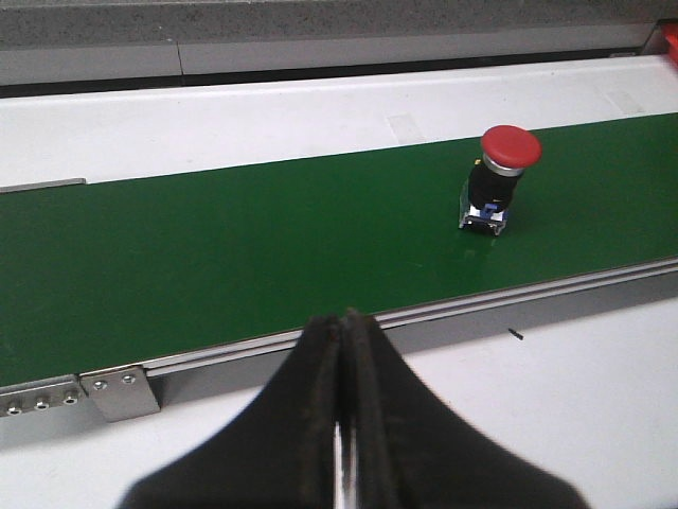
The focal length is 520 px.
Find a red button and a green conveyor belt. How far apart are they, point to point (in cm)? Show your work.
Red button: pixel (510, 145), depth ≈ 32.3 cm
Green conveyor belt: pixel (130, 270), depth ≈ 33.6 cm
Offset across the image ≈ 25.3 cm
Depth offset = 33.6 − 32.3 = 1.3 cm
Total distance = √(offset across the image² + depth offset²) = √(25.3² + 1.3²) = 25.3 cm
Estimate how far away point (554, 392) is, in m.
0.38
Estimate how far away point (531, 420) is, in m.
0.37
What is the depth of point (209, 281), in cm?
33.6
